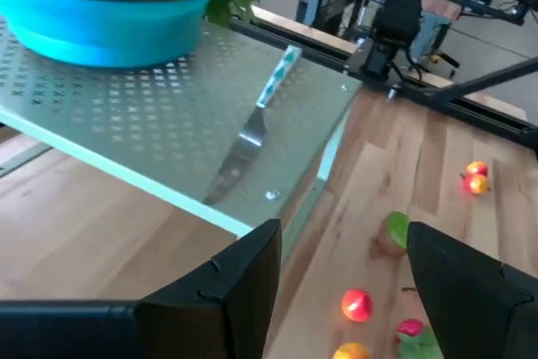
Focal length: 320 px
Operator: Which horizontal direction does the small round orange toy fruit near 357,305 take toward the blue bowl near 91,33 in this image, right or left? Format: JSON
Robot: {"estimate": "left"}
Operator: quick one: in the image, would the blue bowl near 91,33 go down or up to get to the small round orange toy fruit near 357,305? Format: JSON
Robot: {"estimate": "down"}
